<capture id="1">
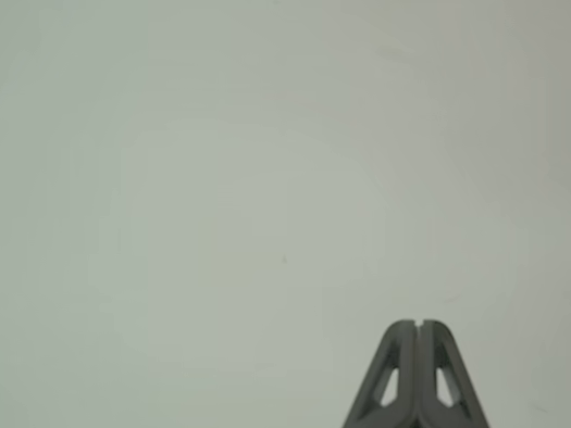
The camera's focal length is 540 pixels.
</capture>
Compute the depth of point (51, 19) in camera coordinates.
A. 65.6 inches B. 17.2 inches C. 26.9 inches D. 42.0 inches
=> C
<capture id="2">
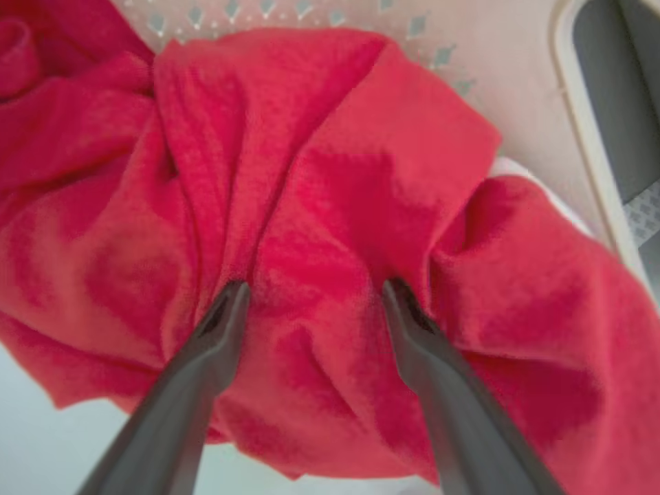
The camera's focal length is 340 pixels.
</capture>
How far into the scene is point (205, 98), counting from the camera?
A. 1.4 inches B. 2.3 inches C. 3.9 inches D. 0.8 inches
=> C
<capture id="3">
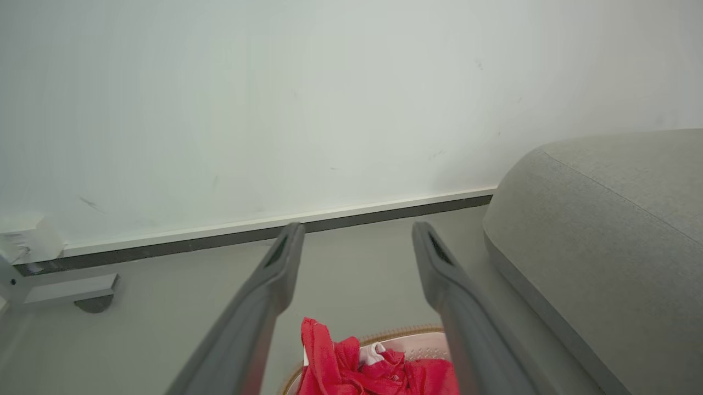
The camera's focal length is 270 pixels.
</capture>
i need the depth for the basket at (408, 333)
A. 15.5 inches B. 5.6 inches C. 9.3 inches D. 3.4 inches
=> A
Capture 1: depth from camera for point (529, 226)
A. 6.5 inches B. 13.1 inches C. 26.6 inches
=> C
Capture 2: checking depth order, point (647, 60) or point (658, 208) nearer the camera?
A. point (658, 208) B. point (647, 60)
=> B
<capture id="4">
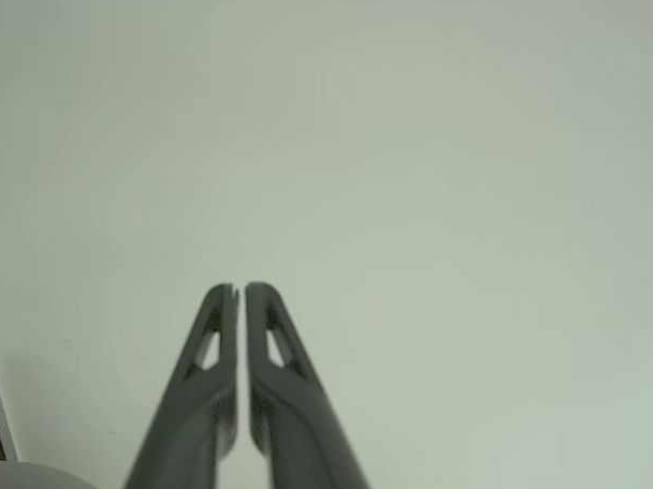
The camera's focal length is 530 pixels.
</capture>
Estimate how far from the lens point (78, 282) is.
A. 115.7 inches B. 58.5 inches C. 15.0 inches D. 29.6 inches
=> D
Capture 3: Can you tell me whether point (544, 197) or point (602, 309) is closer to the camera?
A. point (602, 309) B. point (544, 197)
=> A
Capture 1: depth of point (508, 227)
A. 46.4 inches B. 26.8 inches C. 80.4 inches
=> B
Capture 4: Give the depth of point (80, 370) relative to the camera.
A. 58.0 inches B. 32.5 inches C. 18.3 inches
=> B
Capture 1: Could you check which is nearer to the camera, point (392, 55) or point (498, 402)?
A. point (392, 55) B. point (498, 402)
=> A
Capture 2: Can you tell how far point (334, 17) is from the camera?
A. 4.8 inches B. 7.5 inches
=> A
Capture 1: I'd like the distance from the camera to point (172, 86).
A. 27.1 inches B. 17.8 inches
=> A
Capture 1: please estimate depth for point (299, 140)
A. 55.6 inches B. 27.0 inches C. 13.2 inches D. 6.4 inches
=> B
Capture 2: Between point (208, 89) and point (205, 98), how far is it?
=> 0.1 inches
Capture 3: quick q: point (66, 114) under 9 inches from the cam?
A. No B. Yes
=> A
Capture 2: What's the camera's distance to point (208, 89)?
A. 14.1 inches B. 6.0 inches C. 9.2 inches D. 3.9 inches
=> D
